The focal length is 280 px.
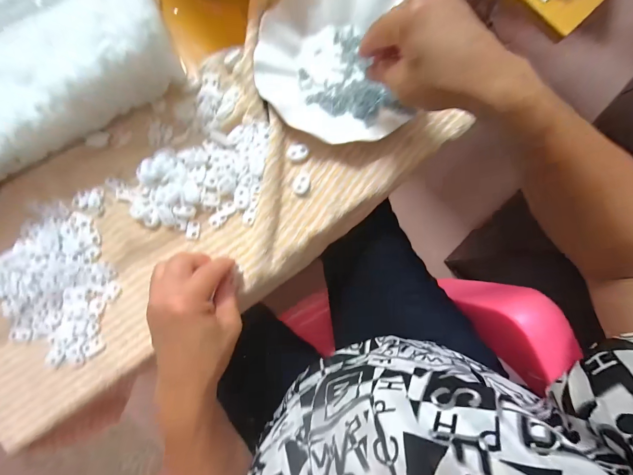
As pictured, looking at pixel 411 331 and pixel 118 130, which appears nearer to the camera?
pixel 118 130

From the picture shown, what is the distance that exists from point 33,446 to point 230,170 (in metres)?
0.331

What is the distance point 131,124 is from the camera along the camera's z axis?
29.7cm

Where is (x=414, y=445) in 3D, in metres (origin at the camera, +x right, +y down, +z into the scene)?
(0.058, 0.123, 0.165)

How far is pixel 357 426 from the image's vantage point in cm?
19.2

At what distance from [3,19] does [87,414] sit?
433 mm

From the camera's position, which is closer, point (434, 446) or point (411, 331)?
point (434, 446)

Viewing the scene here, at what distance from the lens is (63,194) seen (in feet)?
0.937

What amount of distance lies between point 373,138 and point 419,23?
108 millimetres

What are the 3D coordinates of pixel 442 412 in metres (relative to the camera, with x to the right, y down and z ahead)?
(0.078, 0.109, 0.174)

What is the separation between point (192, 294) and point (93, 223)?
0.159m

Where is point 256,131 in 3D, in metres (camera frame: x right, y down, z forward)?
(-0.064, -0.113, 0.298)

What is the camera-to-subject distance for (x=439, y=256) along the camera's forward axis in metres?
0.814

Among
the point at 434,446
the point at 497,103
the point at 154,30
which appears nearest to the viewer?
the point at 434,446

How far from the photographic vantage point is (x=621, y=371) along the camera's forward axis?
0.542ft

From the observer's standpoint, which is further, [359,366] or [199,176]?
[199,176]

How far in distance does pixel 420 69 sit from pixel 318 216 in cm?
15.7

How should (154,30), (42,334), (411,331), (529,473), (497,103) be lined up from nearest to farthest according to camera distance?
(529,473) < (497,103) < (154,30) < (42,334) < (411,331)

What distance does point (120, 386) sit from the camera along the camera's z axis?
35.7 cm

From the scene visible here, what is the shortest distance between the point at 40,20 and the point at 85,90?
0.444ft

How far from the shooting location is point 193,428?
21.6cm

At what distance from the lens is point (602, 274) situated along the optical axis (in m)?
0.233

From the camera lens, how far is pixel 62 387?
0.270 metres
